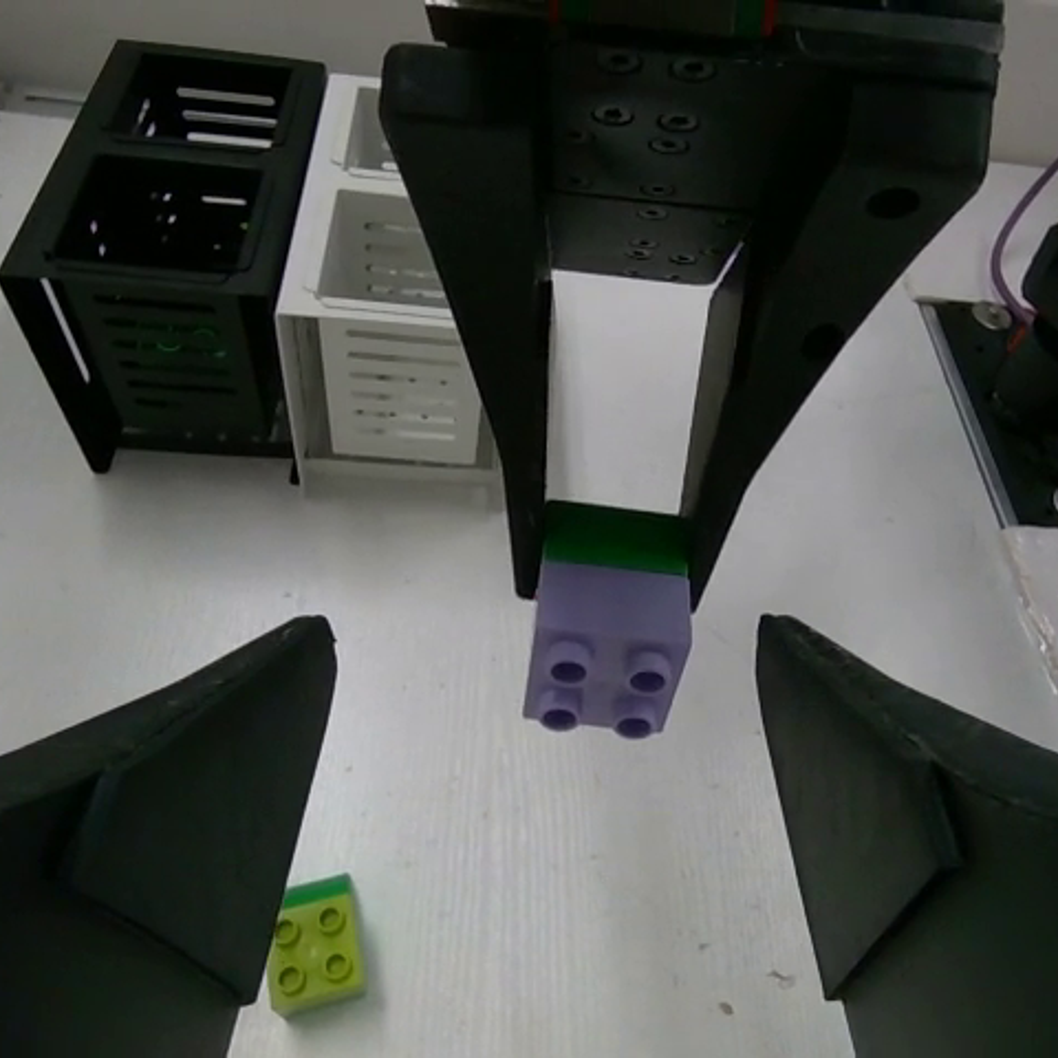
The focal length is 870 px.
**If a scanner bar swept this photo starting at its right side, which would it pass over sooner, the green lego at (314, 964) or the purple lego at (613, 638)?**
the purple lego

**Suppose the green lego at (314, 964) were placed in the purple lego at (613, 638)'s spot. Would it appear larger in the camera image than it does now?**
yes

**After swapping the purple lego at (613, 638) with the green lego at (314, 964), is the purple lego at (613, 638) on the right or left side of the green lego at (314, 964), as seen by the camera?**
left

